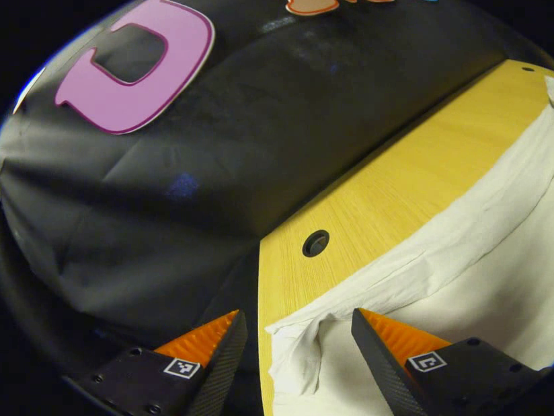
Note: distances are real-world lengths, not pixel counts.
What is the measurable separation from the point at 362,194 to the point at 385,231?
0.363ft

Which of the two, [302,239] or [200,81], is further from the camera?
[302,239]

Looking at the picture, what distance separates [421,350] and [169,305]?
20.19 inches

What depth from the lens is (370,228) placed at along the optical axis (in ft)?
0.892

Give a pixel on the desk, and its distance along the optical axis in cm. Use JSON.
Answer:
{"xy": [380, 196], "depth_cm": 30.4}

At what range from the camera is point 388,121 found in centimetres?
34.5

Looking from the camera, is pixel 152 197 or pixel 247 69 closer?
pixel 247 69

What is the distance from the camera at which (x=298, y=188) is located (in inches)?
16.11

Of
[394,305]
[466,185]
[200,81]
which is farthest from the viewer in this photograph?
[200,81]

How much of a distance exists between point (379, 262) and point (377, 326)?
0.121 m

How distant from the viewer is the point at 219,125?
30.8cm

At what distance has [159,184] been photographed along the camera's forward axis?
336 millimetres

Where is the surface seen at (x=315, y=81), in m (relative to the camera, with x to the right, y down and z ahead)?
(0.056, -0.233, 0.288)

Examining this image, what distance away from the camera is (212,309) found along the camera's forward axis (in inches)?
17.97

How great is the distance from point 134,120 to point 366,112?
394 millimetres

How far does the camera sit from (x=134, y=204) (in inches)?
13.22

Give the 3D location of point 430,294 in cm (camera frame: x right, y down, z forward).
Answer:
(13.3, 8.5, 13.8)

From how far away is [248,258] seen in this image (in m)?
0.475
